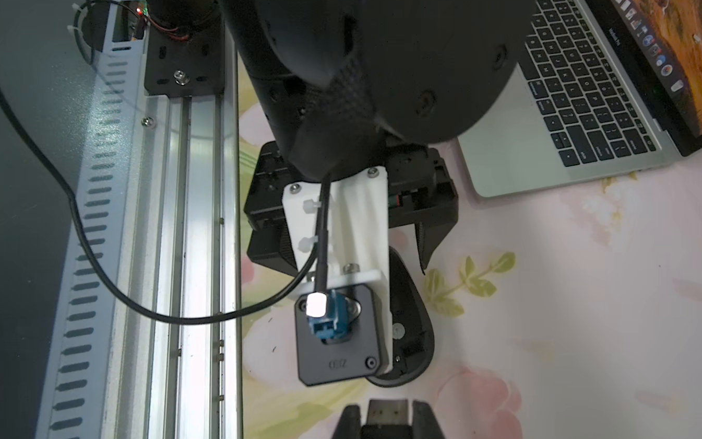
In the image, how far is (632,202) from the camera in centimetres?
30.8

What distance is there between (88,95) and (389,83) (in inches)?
15.18

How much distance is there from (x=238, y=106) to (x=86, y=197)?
0.479ft

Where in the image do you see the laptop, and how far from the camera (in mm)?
(592, 96), 346 mm

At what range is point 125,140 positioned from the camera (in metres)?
0.340

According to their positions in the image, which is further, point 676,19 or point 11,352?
point 676,19

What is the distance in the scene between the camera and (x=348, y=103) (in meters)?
0.085

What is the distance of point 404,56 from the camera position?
0.081 metres

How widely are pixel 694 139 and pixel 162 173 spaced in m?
0.495

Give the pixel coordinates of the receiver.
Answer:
(385, 435)

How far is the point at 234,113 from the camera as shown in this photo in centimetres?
35.4

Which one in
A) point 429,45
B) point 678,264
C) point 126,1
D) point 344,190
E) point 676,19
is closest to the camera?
point 429,45

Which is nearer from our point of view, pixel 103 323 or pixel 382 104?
pixel 382 104

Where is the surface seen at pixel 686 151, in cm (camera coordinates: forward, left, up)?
(31.2, -32.7, 6.1)

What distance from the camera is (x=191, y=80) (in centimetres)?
35.5

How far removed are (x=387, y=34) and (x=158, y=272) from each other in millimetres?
280

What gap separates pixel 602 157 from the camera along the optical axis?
0.318 metres

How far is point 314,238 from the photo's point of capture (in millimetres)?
150

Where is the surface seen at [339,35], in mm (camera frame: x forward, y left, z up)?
(79, 2, 38)
